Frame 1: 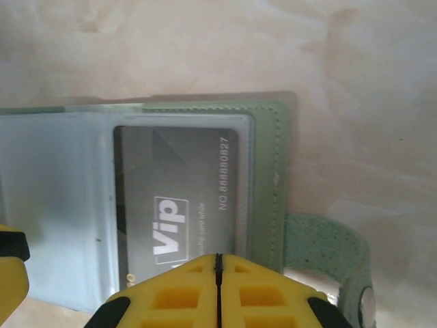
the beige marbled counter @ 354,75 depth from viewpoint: 0.087 meters
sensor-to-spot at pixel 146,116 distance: 0.109 meters
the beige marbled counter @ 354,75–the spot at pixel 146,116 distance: 0.078 meters
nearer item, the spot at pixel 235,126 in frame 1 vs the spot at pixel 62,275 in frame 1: the spot at pixel 235,126 in frame 1
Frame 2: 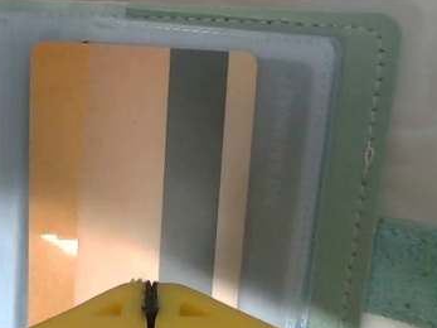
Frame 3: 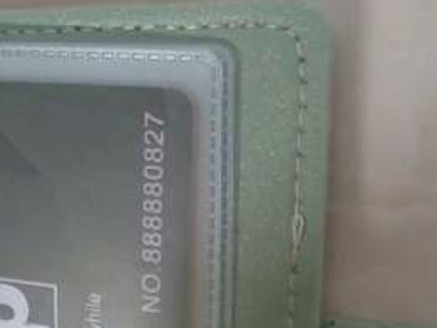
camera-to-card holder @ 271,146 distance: 0.085 meters
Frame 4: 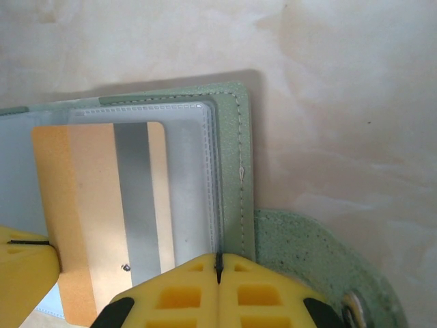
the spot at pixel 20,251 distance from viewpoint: 0.097 meters
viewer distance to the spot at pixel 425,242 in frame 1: 0.087 meters
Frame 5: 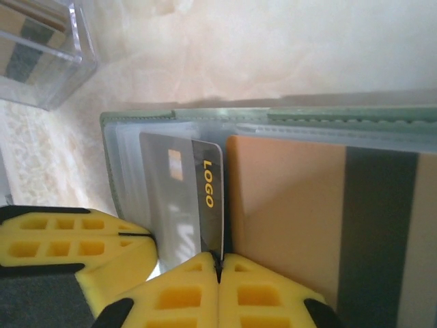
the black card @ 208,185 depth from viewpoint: 0.088 meters
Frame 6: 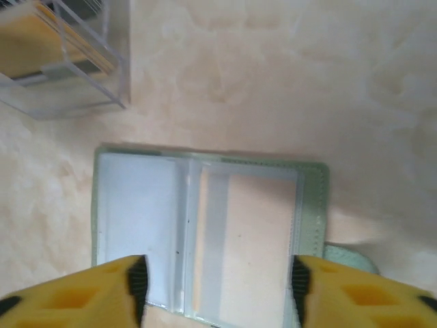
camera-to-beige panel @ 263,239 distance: 0.144 meters
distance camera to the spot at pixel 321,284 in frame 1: 0.100 meters
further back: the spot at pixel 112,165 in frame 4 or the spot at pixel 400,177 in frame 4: the spot at pixel 112,165 in frame 4
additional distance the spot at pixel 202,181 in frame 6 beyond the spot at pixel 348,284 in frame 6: 0.090 meters
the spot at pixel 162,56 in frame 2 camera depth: 0.108 meters
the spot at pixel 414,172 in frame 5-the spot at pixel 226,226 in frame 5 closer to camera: the spot at pixel 414,172 in frame 5
